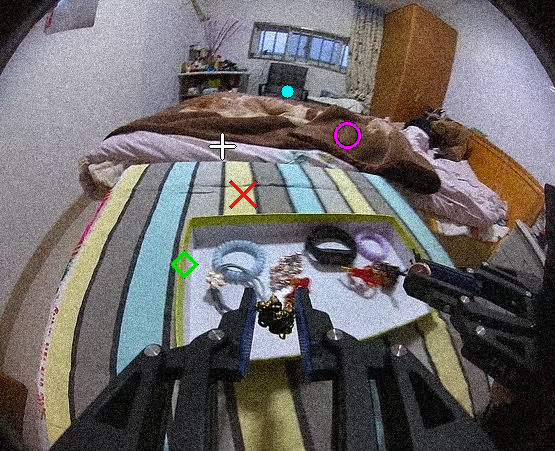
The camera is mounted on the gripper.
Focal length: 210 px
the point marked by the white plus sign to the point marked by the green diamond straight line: 43.9 centimeters
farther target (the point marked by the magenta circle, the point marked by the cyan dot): The point marked by the cyan dot
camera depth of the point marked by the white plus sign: 52.4 centimeters
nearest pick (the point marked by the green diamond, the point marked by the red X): The point marked by the green diamond
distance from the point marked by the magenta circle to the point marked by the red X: 53.4 centimeters
